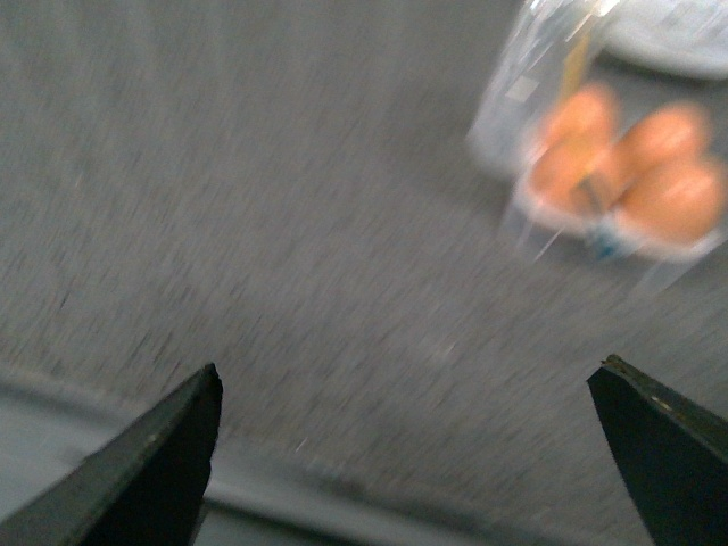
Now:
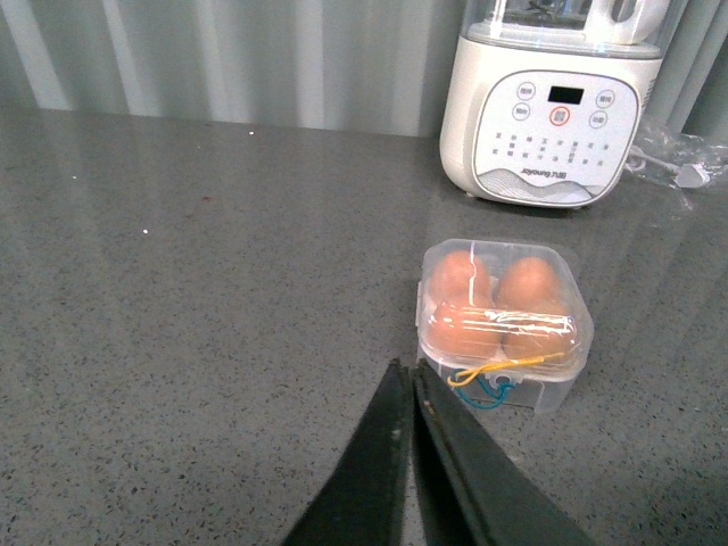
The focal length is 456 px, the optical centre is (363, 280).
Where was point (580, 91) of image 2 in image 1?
out of view
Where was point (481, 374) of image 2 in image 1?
[581, 239]
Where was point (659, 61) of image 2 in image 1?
out of view
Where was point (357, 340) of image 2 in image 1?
[435, 185]
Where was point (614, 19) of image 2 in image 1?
out of view
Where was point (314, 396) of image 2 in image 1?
[380, 235]
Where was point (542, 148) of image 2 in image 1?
out of view
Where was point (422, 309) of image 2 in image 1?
[523, 156]
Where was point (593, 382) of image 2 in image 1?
[703, 277]
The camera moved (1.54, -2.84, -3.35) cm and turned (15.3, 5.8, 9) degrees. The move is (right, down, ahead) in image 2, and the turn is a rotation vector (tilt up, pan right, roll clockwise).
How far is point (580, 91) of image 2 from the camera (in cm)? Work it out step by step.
Match in image 1: out of view, so can't triangulate
Depth by eye ≈ 42.2 cm
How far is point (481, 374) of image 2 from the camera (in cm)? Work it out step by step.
Match in image 1: (581, 239)
Lens distortion: small
Corrected for the turn = (581, 239) rotated by (-15.3, -5.8, -9) degrees = (528, 331)
Parallax in x = 528 − 481 = 47 px
Pixels from centre = 528 − 363 = 165 px
Depth = (focal length × move right − pixels from centre × move ahead) / parallax = (456 × 1.54 − 165 × (-3.35)) / 47 = (702.24 − (-552.75)) / 47 = 1254.99 / 47 = 26.7 cm
